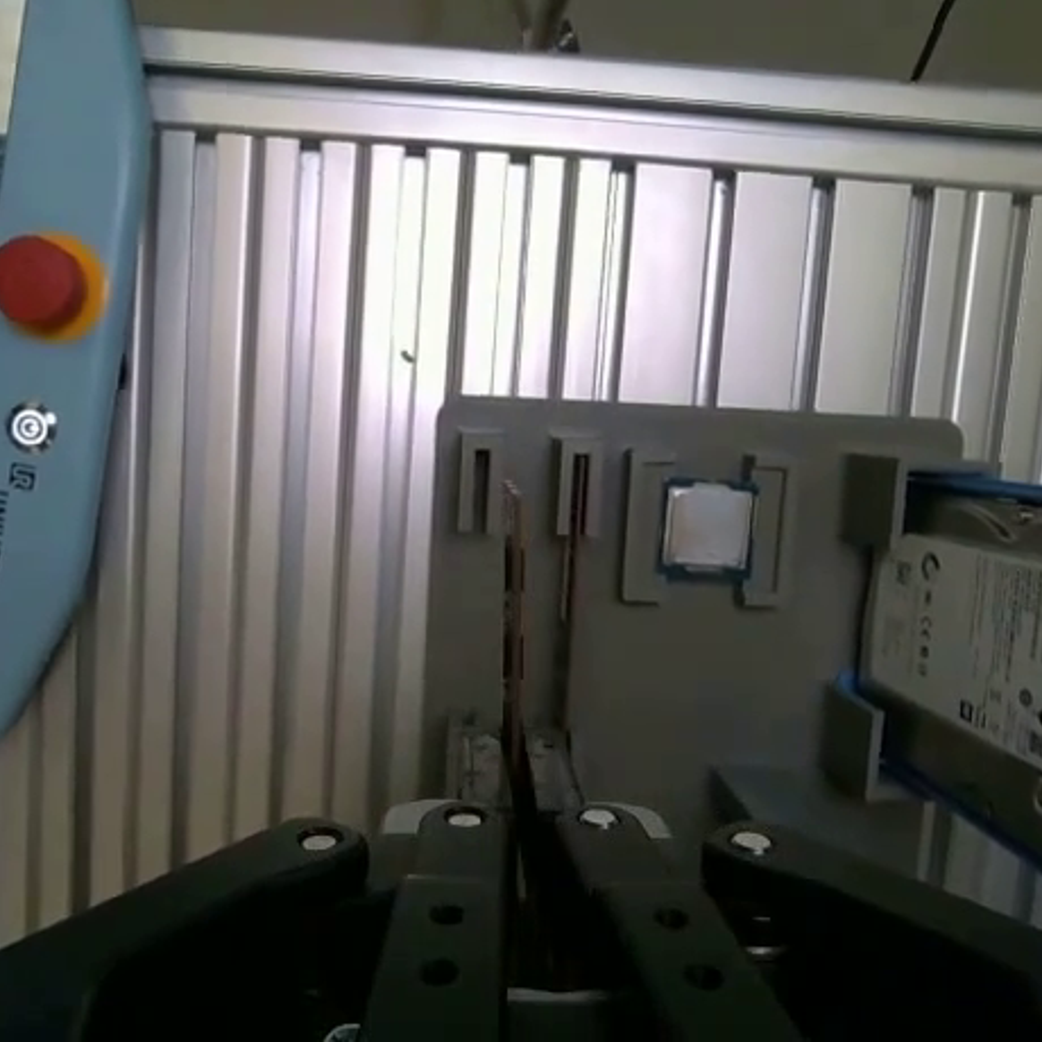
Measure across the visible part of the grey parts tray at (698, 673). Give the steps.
True size ≈ 16.6 cm
Edges: (679, 825), (701, 411)
Apparent size = √((701 - 679)² + (825 - 411)²) = 415 px
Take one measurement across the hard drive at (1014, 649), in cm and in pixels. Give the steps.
True size ≈ 10.9 cm
Edges: (1014, 485), (1014, 848)
Apparent size = 848 - 485 = 363 px
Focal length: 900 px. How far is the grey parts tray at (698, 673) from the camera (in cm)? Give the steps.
Depth = focal length × true size / apparent size = 900 × 16.6 / 415 = 36.0 cm
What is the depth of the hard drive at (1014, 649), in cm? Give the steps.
Depth = focal length × true size / apparent size = 900 × 10.9 / 363 = 27.0 cm
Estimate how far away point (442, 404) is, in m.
0.35
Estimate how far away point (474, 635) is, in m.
0.35
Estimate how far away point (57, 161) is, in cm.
30.5
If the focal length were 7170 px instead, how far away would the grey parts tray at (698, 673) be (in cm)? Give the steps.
Depth = focal length × true size / apparent size = 7170 × 16.6 / 415 = 286.8 cm
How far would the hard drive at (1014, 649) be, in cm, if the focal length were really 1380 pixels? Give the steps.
Depth = focal length × true size / apparent size = 1380 × 10.9 / 363 = 41.4 cm
